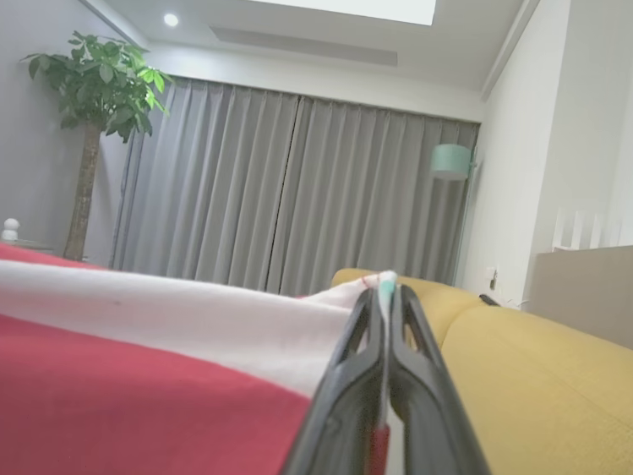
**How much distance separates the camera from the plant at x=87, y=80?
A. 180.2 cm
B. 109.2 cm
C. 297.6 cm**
C

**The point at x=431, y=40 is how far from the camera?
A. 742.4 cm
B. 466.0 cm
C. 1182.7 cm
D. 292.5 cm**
D

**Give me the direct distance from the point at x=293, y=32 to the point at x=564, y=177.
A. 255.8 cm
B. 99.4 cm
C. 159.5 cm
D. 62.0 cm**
A

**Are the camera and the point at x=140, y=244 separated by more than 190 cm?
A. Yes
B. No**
A

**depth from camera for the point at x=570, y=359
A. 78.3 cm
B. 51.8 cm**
B

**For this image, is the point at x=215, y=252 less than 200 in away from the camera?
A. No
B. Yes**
B

